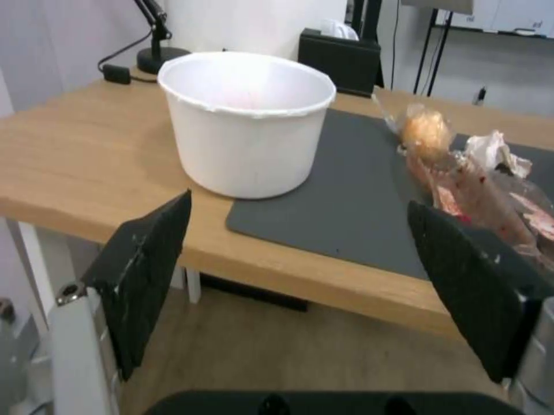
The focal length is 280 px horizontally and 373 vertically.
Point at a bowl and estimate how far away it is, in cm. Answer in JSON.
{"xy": [248, 123], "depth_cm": 30.0}
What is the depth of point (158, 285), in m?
0.098
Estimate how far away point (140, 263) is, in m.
0.086
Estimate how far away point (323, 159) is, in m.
0.446
